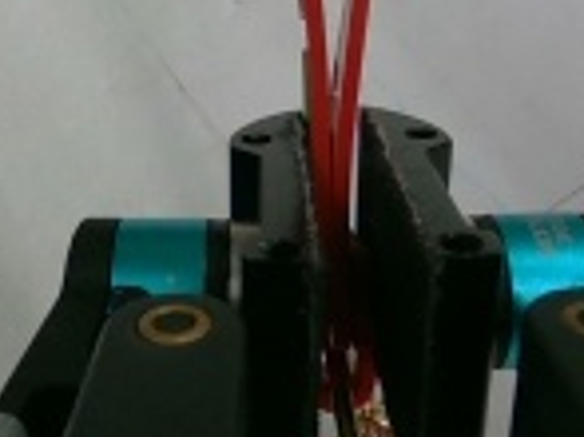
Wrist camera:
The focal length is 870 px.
The distance between the lens and the surface at (542, 256) is 8.5 cm.
The 3D distance between the surface at (427, 323) and the surface at (57, 13) comes to 15.5 cm.
The camera depth at the surface at (295, 13) is 20.1 cm.
The surface at (538, 415) lies at roughly 7.1 cm from the camera.
The surface at (188, 315) lies at a distance from the surface at (335, 9) of about 14.3 cm.
Along the camera's viewing axis, the surface at (57, 13) is 20.5 cm out.
From the viewpoint of this photo, the surface at (427, 323) is 8.0 cm away.
In the depth comparison of the surface at (335, 9) and the surface at (188, 315), the closer one is the surface at (188, 315).
